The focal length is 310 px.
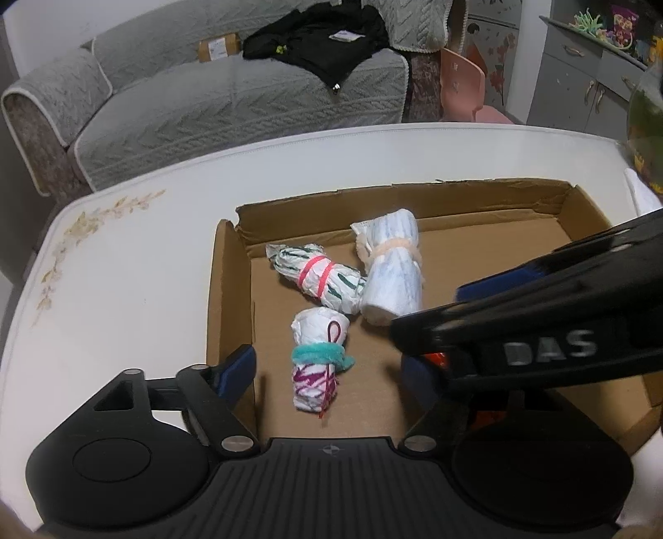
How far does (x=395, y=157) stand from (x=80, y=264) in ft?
1.15

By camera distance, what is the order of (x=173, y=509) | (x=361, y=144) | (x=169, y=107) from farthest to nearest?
(x=169, y=107) > (x=361, y=144) > (x=173, y=509)

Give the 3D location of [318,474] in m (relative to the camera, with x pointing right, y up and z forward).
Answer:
(-0.002, -0.037, 0.052)

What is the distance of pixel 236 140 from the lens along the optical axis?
2.659 ft

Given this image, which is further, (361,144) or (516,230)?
(361,144)

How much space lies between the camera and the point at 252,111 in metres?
0.76

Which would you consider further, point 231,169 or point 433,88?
point 433,88

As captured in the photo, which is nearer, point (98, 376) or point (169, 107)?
point (98, 376)

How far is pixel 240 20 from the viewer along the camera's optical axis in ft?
2.62

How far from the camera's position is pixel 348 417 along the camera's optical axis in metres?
0.16

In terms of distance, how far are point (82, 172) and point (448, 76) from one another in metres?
1.09

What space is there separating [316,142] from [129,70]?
3.601ft

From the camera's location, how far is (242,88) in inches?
27.59

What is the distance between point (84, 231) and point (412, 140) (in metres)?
0.40

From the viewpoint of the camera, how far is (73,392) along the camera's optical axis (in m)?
0.18

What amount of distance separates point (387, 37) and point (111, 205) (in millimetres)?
841

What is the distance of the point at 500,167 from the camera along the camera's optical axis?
0.912ft

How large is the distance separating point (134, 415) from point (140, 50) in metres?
1.30

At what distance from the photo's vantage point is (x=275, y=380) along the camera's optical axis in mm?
174

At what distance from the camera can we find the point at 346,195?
0.21 meters

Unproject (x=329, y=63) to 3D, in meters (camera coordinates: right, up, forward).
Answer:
(-0.004, 0.564, 0.691)

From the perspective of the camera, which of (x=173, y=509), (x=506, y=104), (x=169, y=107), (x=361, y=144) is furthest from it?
(x=506, y=104)

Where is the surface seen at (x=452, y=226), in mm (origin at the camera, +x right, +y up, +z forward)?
(95, 41, 230)
